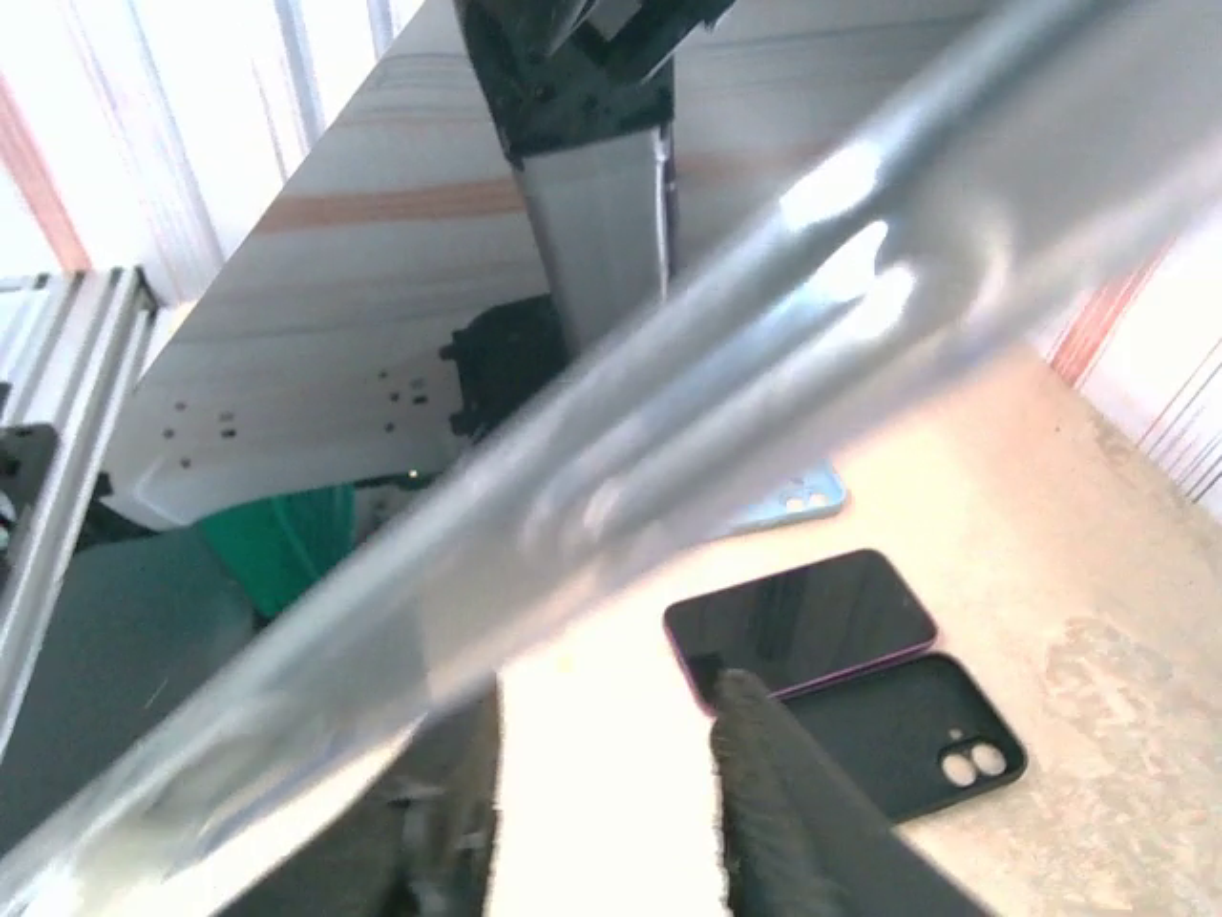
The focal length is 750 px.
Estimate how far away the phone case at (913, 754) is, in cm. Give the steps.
Actual span ≈ 7.3 cm
Opposite edges: (886, 669), (931, 811)
Apparent span = √((931 - 886)² + (811 - 669)²) = 149 px
Depth = focal length · actual span / apparent span = 750 · 7.3 / 149 = 36.7 cm
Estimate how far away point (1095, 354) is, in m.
0.581
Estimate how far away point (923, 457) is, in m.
0.540
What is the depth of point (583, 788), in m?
0.366
